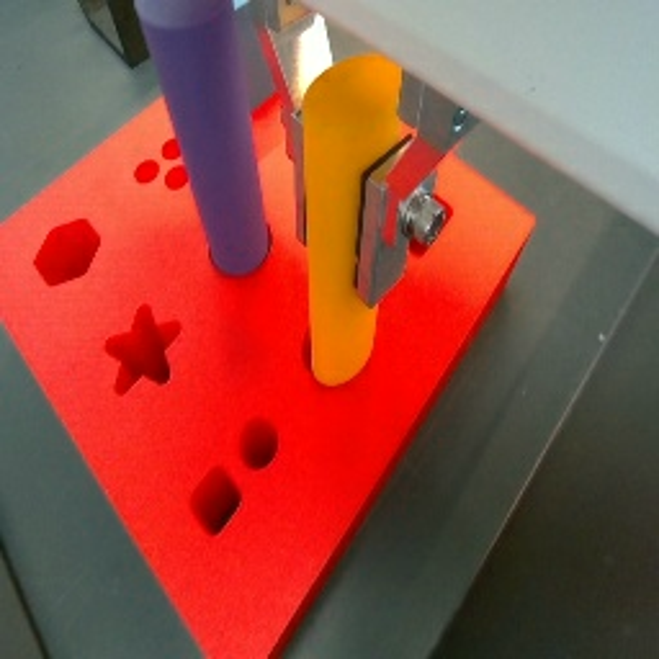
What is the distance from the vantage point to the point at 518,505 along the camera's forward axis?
0.213 m

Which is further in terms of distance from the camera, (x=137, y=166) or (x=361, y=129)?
(x=137, y=166)

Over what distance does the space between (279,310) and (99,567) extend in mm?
136

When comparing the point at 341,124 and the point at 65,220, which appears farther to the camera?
the point at 65,220

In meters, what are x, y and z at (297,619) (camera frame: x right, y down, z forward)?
(-0.010, 0.091, 0.170)

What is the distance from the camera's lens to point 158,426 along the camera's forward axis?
183 millimetres

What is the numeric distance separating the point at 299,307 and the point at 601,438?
0.511 feet

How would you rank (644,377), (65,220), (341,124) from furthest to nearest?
(65,220) > (644,377) > (341,124)

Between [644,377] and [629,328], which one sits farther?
[629,328]

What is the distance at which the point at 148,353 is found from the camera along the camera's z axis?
21.9 cm

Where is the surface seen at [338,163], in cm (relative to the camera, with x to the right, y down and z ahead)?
(0.5, -3.7, 11.6)

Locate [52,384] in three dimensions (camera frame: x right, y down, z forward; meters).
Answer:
(-0.129, 0.019, 0.191)

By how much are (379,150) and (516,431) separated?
0.170 meters

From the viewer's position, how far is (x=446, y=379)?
223 mm

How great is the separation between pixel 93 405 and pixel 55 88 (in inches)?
11.40

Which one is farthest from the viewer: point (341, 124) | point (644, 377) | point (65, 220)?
point (65, 220)

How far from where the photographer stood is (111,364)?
0.195 metres

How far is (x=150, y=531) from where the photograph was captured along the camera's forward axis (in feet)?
0.541

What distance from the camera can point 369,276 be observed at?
135 millimetres

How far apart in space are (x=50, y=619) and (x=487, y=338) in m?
0.266

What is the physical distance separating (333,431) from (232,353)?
0.057 m

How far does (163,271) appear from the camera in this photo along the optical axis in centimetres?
21.6

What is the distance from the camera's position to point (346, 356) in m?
0.177
